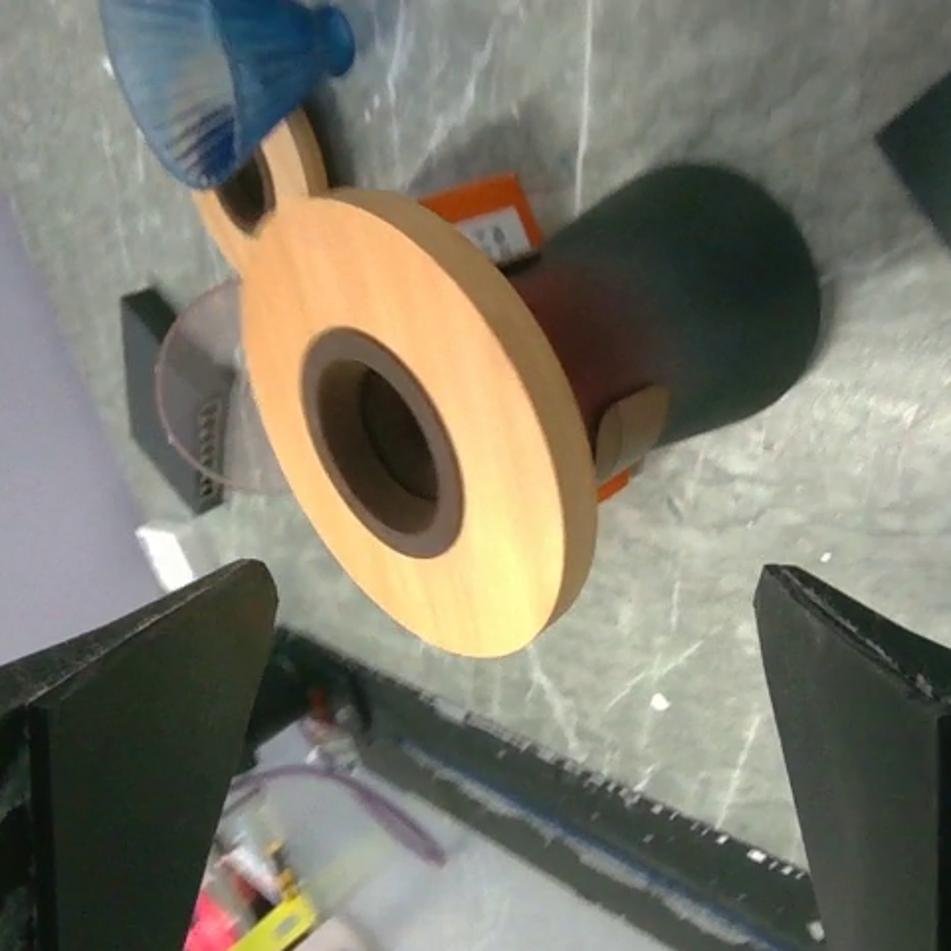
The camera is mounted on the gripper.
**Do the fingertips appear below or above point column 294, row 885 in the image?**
above

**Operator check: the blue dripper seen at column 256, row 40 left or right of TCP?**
left

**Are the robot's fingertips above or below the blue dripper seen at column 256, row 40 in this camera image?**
below

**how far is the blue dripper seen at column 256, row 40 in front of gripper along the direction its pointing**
around 250 millimeters

